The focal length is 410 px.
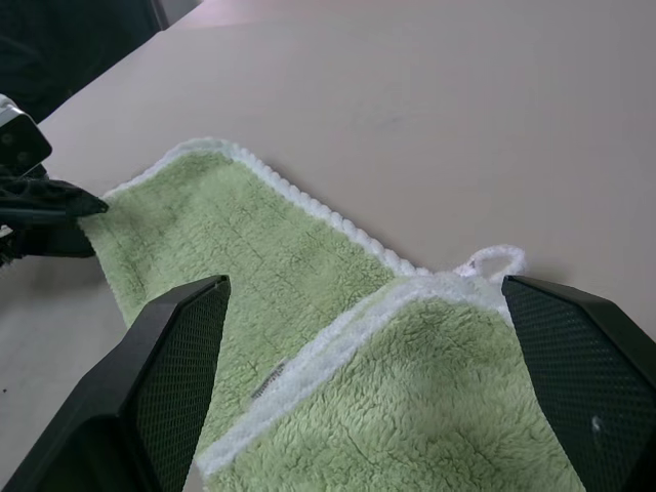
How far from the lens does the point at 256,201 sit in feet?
0.717

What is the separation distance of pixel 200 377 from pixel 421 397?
0.070 meters

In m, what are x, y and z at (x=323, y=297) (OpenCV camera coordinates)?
(0.000, 0.021, 0.165)

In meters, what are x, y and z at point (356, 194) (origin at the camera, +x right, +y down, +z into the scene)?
(0.016, -0.025, 0.196)

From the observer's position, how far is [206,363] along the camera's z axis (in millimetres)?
83

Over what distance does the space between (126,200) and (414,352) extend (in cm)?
20.2

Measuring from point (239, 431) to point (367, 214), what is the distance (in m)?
0.103

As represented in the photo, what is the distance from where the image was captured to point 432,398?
4.70 inches

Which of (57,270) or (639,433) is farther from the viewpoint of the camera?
(57,270)

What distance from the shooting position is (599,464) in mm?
67

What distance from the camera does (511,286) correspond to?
96 millimetres

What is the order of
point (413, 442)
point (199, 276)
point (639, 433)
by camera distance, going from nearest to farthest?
1. point (639, 433)
2. point (413, 442)
3. point (199, 276)

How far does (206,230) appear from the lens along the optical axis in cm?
21.6

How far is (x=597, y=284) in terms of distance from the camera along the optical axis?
123 millimetres

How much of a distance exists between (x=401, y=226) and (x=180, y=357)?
4.74 inches

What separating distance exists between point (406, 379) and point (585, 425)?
0.059 meters

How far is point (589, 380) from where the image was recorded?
0.069 metres

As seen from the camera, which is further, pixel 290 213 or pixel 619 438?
pixel 290 213

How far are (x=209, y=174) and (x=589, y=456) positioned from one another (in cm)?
22.6

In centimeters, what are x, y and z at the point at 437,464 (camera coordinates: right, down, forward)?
(3.1, 6.0, 11.0)

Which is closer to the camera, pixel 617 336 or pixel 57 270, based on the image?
pixel 617 336

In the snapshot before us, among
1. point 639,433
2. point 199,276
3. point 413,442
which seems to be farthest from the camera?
point 199,276

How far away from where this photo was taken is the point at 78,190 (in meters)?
0.228
